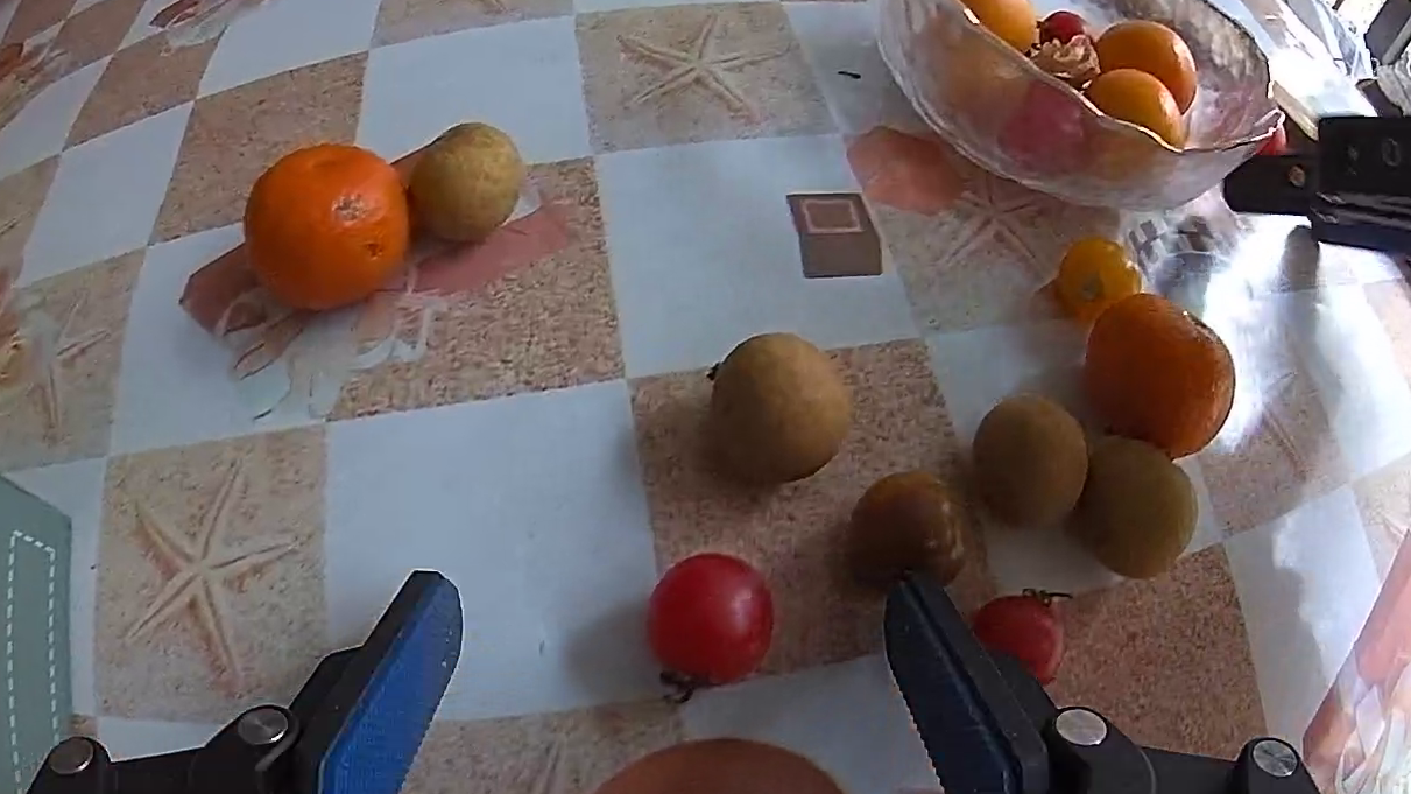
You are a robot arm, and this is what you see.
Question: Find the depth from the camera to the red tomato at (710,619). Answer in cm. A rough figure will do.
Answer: About 11 cm from the camera.

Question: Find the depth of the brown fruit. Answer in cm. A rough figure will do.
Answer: About 15 cm from the camera.

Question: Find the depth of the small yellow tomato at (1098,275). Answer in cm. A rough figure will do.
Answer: About 14 cm from the camera.

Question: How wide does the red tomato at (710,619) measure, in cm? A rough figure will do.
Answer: I'd put it at 2 cm.

